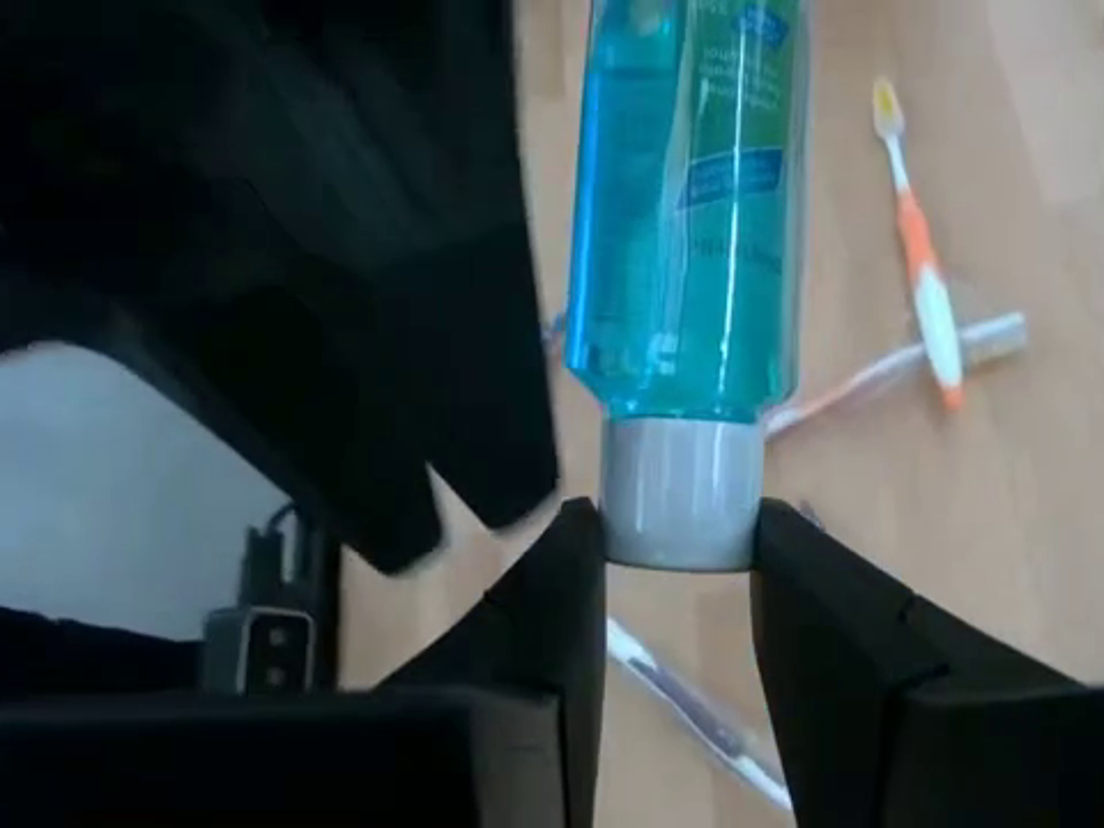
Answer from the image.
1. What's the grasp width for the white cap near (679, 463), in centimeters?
Just about 2.1 centimeters.
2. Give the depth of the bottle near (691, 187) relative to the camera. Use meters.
0.096 meters or so.
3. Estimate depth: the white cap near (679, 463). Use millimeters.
Close to 95 millimeters.
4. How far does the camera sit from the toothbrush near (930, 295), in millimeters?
329 millimeters, roughly.
